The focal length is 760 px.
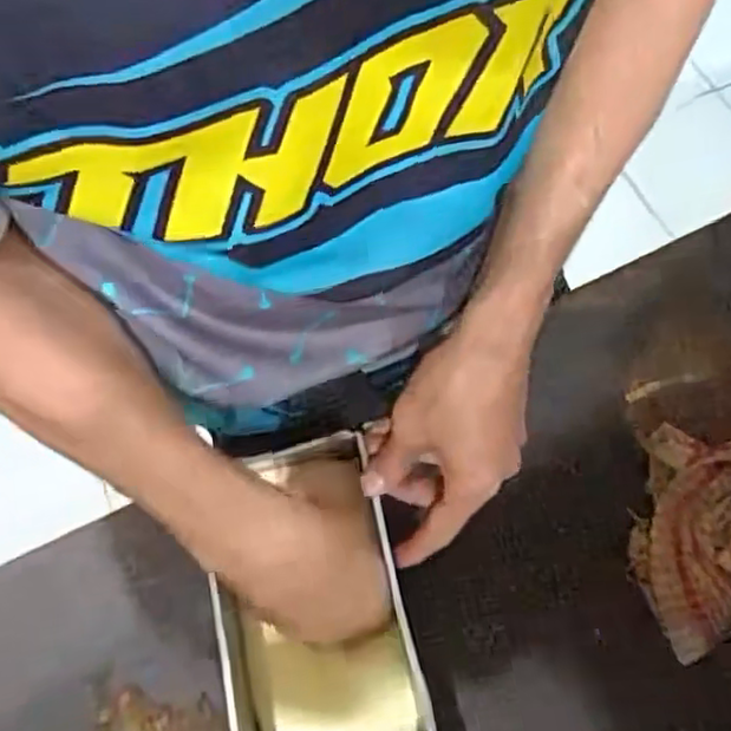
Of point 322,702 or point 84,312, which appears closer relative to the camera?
point 84,312

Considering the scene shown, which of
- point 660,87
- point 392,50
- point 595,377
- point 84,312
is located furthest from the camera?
point 595,377

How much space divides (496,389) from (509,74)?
0.566 feet

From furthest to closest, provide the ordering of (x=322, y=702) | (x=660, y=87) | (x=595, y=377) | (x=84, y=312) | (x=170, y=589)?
(x=595, y=377), (x=170, y=589), (x=322, y=702), (x=84, y=312), (x=660, y=87)

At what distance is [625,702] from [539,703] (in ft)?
0.196

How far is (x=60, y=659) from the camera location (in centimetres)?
55.0

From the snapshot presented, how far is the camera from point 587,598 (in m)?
0.557

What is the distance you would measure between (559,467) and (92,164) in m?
0.437

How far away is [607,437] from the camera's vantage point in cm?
58.9

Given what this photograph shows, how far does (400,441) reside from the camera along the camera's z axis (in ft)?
1.493

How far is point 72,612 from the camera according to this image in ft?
1.839

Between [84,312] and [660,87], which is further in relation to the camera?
[84,312]

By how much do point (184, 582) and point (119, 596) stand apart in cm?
5.0

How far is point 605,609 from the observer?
553 mm

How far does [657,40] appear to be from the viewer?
352 millimetres

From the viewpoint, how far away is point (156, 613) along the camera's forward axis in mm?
549

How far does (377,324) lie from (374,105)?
171 mm

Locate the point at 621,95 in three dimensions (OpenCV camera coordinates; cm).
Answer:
(12.6, -13.3, 36.4)

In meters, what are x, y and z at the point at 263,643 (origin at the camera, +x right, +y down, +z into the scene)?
(-0.067, 0.183, 0.514)

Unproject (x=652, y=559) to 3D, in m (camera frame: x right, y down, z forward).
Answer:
(0.198, 0.133, 0.527)

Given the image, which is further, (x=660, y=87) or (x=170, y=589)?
(x=170, y=589)

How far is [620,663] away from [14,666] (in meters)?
0.427

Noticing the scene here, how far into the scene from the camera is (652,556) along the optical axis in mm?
527
